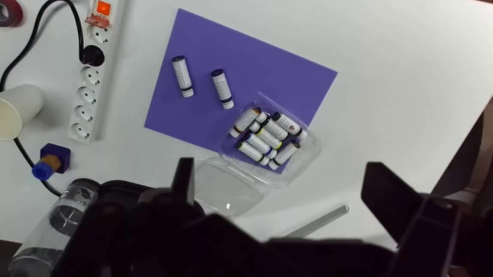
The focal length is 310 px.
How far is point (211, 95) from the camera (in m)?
0.644
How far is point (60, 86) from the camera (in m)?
0.649
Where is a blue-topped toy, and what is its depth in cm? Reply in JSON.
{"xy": [54, 160], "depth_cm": 68.4}
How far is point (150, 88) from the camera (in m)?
0.644
